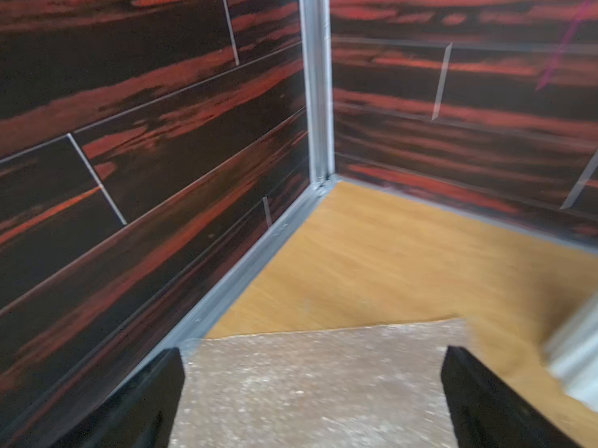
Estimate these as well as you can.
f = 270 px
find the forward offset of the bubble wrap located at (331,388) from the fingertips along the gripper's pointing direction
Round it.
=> 5 in
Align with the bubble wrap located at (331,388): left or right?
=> right
